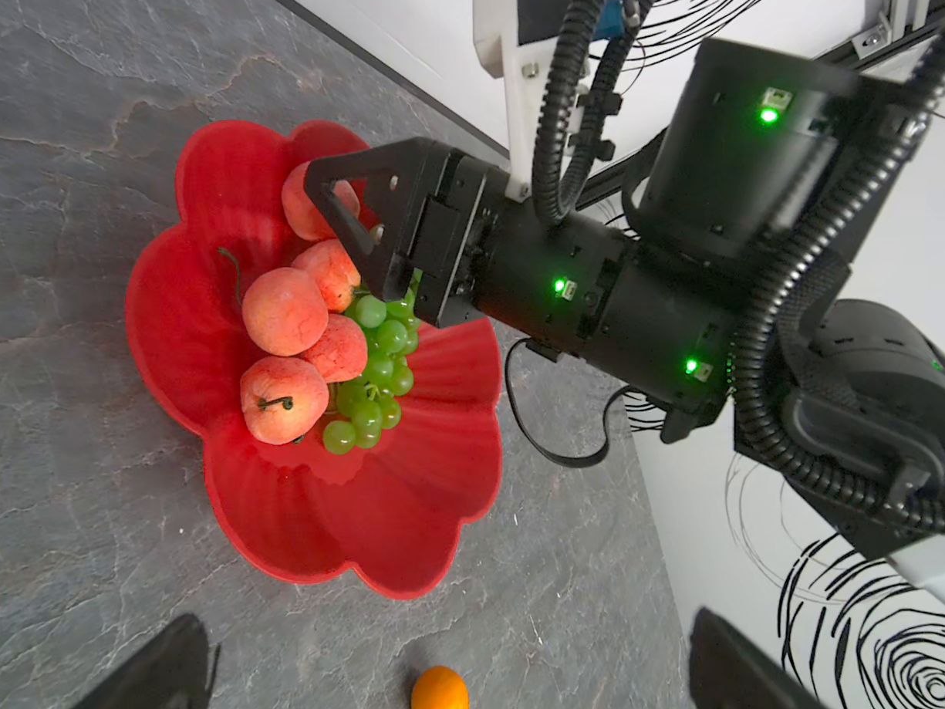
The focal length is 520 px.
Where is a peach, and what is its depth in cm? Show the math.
Location: (283, 389)
Edge pixels: (263, 358), (301, 435)
Size in pixels = sqrt((301 - 263)^2 + (435 - 358)^2) = 86 px
Actual size ≈ 4.1 cm
Depth = focal length * actual size / size in pixels = 520 * 4.1 / 86 = 24.8 cm
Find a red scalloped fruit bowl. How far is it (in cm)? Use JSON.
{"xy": [314, 511], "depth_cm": 26.7}
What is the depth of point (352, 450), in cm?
32.2
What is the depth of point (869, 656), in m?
0.600
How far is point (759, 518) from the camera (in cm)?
67.2
